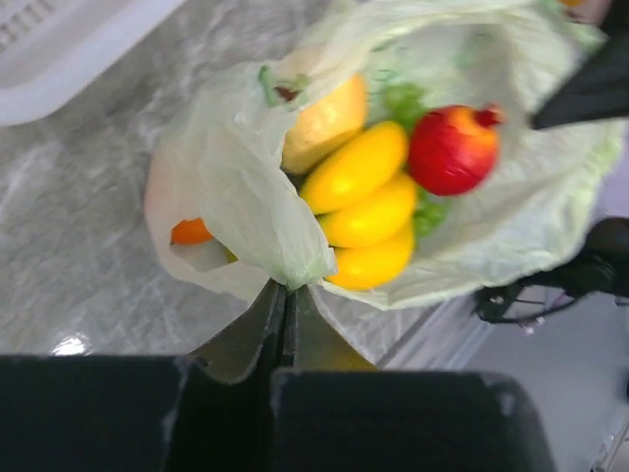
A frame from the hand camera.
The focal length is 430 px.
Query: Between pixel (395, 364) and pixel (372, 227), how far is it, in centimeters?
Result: 21.7 centimeters
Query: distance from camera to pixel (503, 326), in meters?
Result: 0.564 meters
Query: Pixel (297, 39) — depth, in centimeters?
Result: 36.5 centimeters
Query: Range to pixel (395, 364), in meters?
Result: 0.449 meters
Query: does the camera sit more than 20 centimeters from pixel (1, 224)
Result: yes
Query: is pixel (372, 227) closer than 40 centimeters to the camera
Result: yes
